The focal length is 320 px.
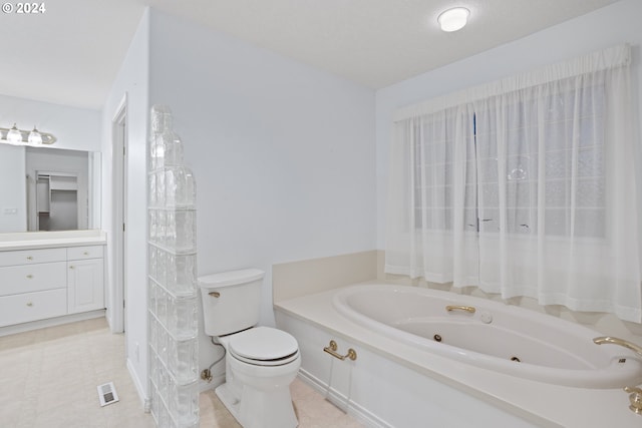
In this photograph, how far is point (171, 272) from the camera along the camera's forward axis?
1.42 metres

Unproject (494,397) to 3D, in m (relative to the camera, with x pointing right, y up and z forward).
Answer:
(0.66, -0.70, 1.20)

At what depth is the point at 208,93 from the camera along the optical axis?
206 centimetres

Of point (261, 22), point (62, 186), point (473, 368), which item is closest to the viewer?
point (473, 368)

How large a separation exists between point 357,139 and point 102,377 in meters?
2.77

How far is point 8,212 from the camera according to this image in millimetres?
3172

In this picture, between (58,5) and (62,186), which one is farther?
(62,186)

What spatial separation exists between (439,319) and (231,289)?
153 cm

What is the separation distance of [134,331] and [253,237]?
101cm

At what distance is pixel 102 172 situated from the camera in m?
3.65

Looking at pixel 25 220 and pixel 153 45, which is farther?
pixel 25 220

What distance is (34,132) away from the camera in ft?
10.8

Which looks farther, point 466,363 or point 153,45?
point 153,45

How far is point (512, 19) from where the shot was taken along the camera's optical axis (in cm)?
196

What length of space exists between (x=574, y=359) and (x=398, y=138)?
1992 mm

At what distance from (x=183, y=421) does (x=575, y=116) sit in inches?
104

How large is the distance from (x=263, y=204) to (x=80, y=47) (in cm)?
170

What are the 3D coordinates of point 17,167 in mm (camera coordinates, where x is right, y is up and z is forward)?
(-3103, 472, 3234)

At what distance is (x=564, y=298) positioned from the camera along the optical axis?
1973 millimetres

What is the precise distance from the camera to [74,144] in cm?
354

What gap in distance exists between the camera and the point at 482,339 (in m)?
2.13

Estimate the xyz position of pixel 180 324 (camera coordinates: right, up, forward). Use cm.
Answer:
(-60, -47, 135)

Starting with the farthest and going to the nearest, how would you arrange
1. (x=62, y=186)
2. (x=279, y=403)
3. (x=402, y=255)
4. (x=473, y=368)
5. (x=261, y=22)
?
1. (x=62, y=186)
2. (x=402, y=255)
3. (x=261, y=22)
4. (x=279, y=403)
5. (x=473, y=368)
